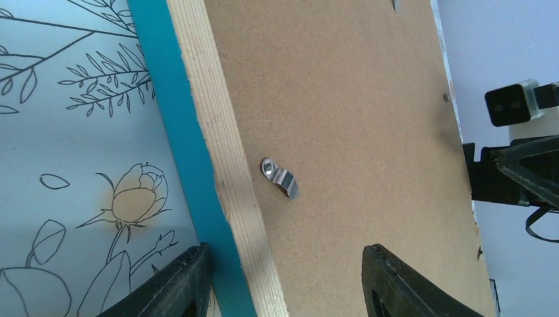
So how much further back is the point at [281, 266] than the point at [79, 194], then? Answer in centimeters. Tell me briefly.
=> I'd say 4.6 centimetres.
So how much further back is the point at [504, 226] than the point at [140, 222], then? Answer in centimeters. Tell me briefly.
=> I'd say 57.0 centimetres.
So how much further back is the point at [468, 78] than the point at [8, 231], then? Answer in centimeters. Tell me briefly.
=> I'd say 59.6 centimetres.
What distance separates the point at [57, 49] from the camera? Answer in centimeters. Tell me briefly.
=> It's 7.5 centimetres away.
